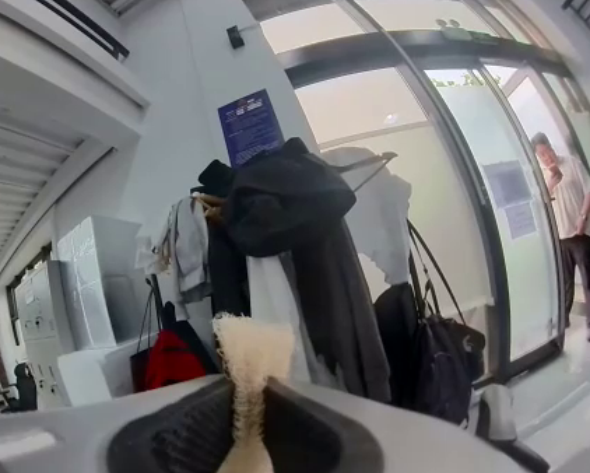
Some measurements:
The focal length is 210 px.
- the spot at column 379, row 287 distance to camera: 75.2 cm
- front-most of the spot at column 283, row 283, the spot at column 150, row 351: the spot at column 283, row 283
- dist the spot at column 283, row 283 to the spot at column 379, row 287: 40.3 cm
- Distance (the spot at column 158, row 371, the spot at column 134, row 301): 48.2 cm
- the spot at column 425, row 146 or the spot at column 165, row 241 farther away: the spot at column 425, row 146
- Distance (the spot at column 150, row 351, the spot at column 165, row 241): 46.6 cm
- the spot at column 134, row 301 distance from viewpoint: 86.4 cm
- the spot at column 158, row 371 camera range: 56.9 cm
